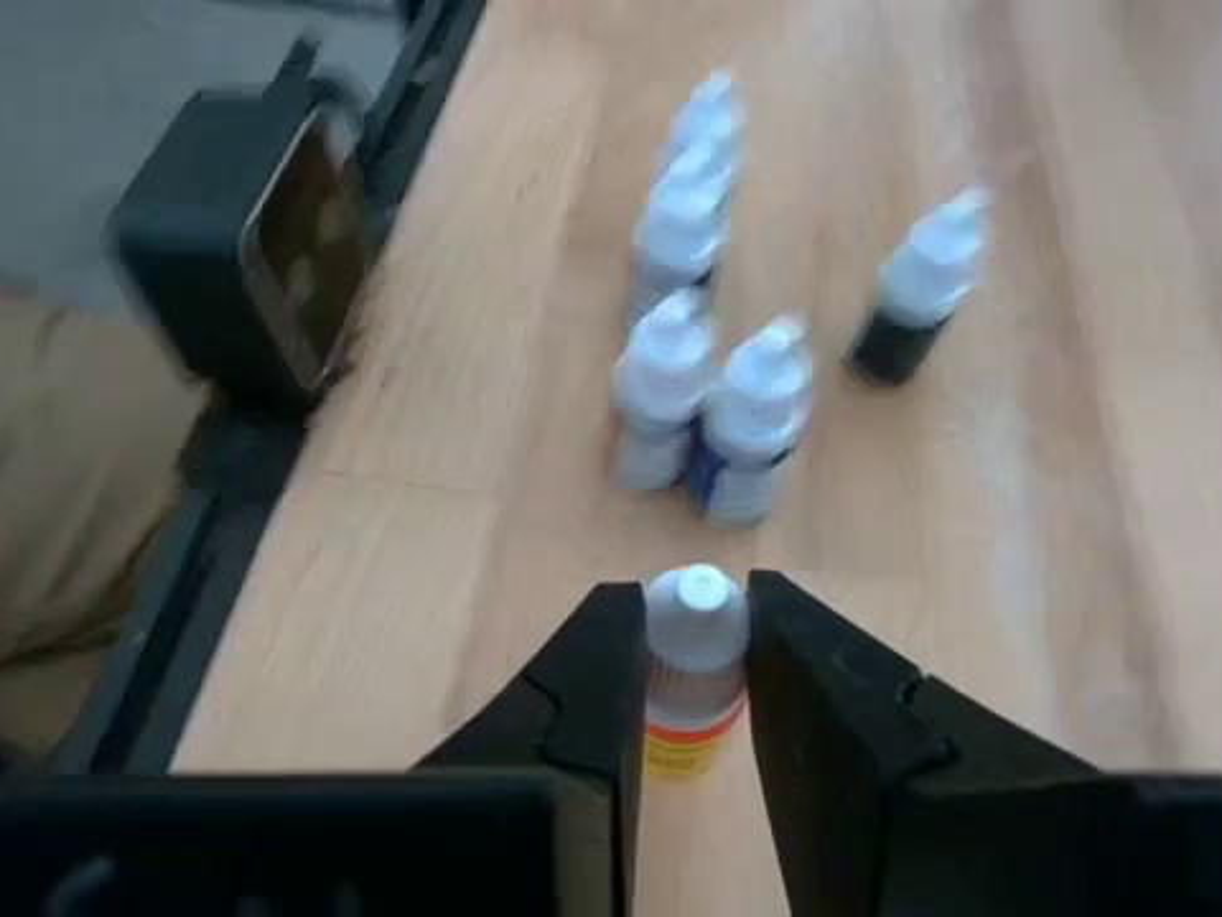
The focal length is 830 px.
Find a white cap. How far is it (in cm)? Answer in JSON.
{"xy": [927, 276], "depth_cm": 17.2}
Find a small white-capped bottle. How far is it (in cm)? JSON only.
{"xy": [663, 370], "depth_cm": 14.9}
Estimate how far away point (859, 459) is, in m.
0.188
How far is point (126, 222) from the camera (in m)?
0.143
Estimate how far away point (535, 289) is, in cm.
21.0
